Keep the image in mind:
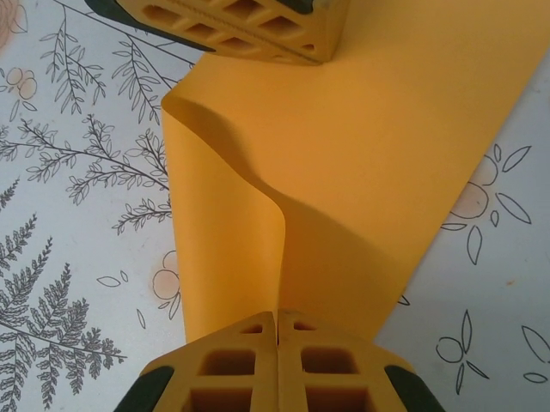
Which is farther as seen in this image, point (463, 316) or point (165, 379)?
point (463, 316)

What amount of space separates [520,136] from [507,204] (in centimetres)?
2.0

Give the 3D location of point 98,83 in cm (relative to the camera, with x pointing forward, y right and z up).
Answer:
(13.3, -7.0, 4.8)

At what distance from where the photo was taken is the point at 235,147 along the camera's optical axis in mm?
112

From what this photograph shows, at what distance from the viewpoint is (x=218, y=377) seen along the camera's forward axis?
61 millimetres

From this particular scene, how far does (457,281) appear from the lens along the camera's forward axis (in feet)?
0.30

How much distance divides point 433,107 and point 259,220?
0.203ft

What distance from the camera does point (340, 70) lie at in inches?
4.20

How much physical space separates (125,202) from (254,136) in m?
0.05

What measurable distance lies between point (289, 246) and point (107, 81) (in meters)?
0.10

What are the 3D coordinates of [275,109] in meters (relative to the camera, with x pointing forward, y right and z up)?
(0.110, 0.000, 0.031)

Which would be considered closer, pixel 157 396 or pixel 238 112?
pixel 157 396

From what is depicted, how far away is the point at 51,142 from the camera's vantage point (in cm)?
13.3

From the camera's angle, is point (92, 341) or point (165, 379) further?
point (92, 341)

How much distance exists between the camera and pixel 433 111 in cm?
9.9

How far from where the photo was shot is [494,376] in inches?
3.43

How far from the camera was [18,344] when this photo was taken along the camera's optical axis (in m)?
0.12
